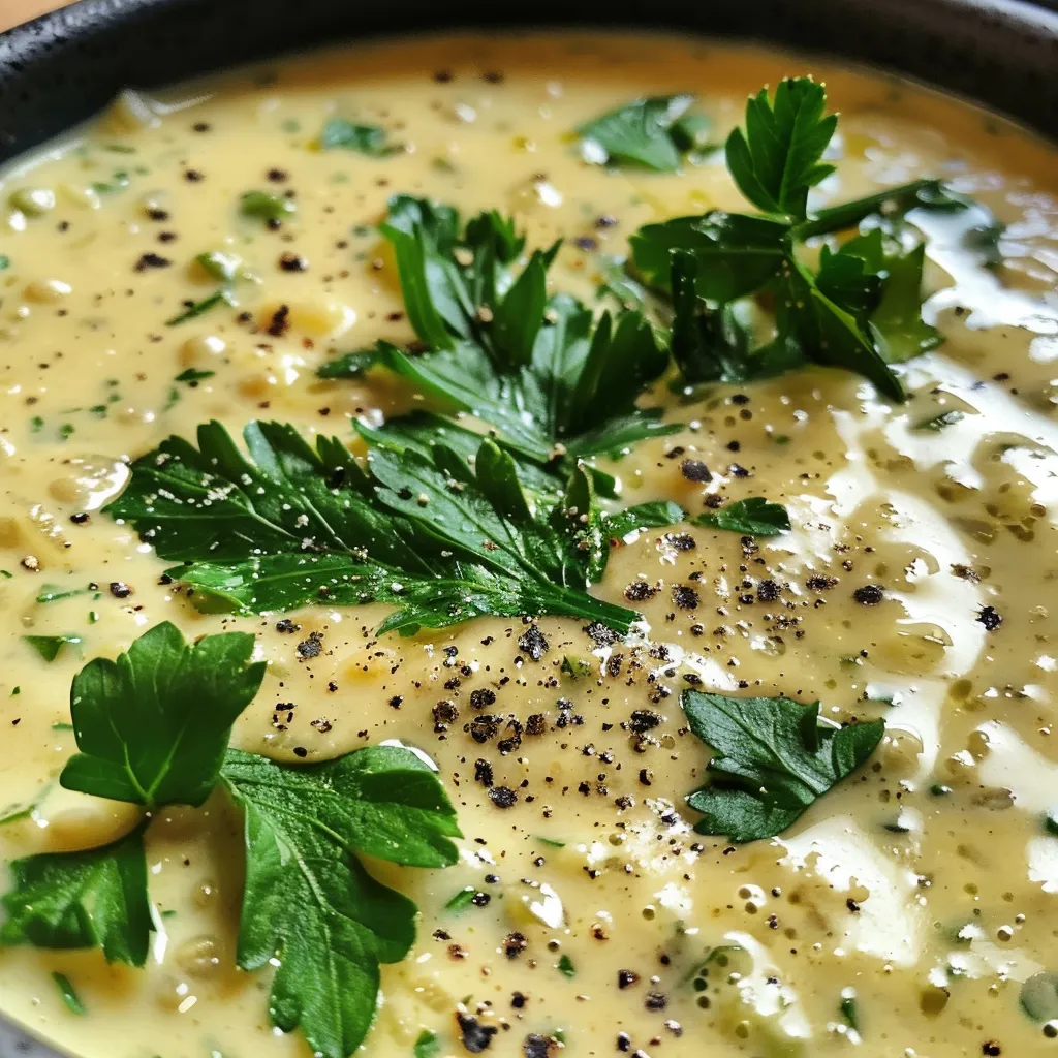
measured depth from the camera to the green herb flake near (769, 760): 7.3 inches
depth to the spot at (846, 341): 8.5 inches
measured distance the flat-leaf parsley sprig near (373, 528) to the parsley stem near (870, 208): 2.8 inches
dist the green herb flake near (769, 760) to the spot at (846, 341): 2.2 inches
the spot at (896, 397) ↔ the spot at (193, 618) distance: 3.2 inches
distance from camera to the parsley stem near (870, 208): 8.8 inches
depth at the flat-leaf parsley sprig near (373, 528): 7.7 inches
